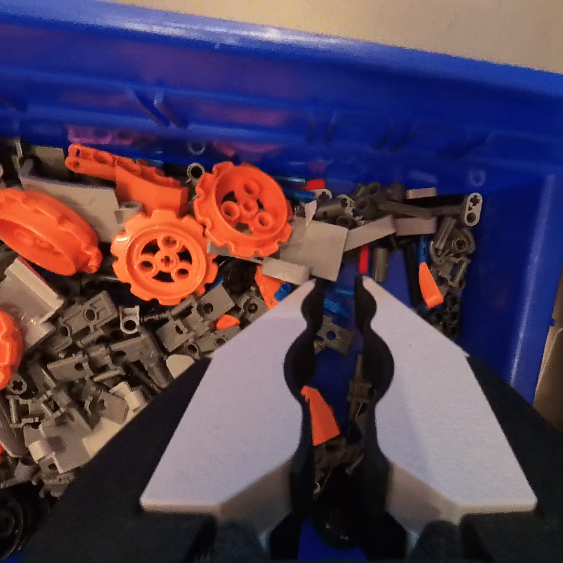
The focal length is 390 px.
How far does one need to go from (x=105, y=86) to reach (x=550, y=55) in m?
0.193

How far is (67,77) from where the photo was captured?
0.370ft

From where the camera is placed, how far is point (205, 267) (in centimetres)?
17.1

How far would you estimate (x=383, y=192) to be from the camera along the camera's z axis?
0.585 feet

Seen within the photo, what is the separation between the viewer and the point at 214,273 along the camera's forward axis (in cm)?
17.5

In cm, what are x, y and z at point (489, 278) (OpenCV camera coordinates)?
(9.9, -0.1, 16.9)

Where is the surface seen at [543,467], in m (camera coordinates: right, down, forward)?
(0.046, 0.033, 0.059)

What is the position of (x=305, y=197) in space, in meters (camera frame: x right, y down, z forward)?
(0.013, -0.036, 0.180)

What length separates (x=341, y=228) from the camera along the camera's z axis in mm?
168

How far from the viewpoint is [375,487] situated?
0.071 meters

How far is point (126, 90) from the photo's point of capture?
4.48 inches

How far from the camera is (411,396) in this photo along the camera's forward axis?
0.254 feet

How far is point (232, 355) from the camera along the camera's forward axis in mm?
97

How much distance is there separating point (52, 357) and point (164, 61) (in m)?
0.141
